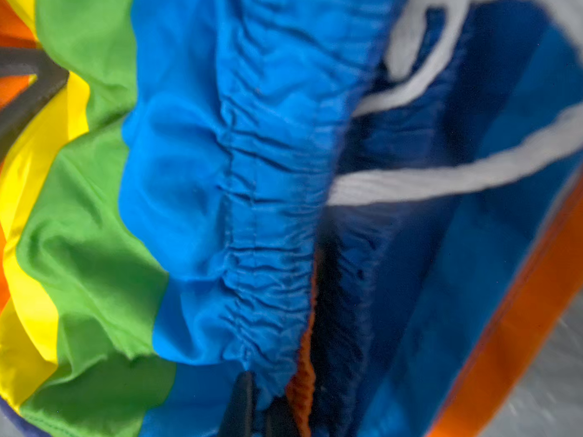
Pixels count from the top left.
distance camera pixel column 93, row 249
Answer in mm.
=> 102 millimetres
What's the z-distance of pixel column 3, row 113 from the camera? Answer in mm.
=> 123 millimetres
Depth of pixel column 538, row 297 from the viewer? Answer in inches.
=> 3.7 inches
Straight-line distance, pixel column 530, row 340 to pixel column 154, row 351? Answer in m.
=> 0.122 metres
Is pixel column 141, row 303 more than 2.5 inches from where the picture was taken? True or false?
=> true
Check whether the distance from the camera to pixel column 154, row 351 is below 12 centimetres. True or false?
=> true
